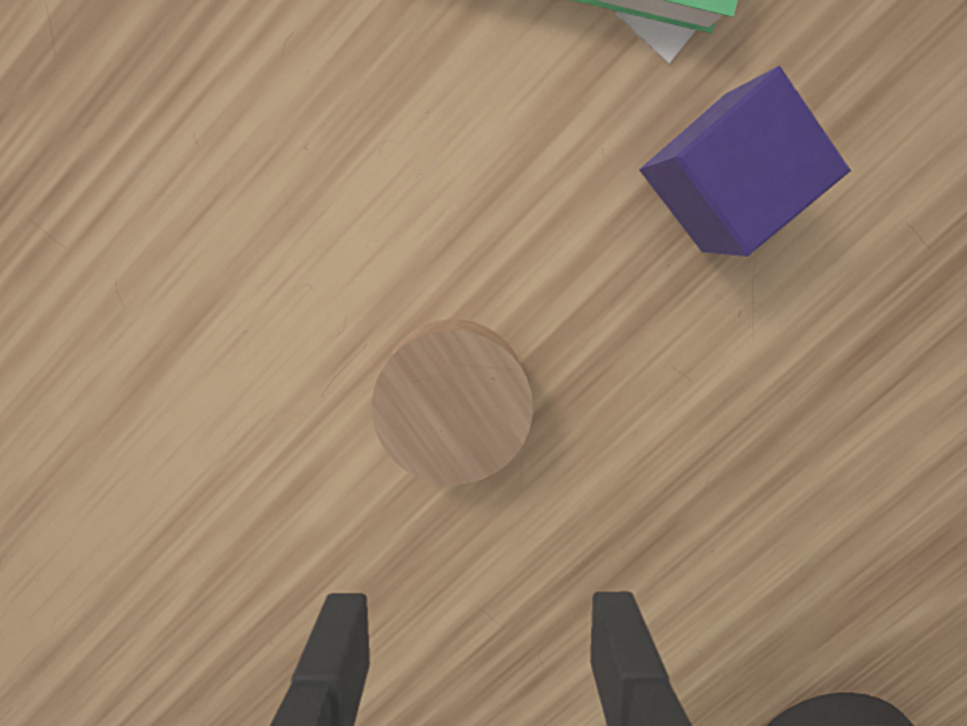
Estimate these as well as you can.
* **the cylinder horizontal side vs hand:** Left.
* **distance, fingertips to the cube:** 160 mm.
* **fingers to the cylinder forward along the approach axis:** 116 mm.
* **required lateral move for the point at (74, 680):** Left.
* **fingertip line-up move for the point at (199, 65):** Left 101 mm / up 129 mm.
* **side offset from the fingertips to the point at (451, 534):** Left 12 mm.
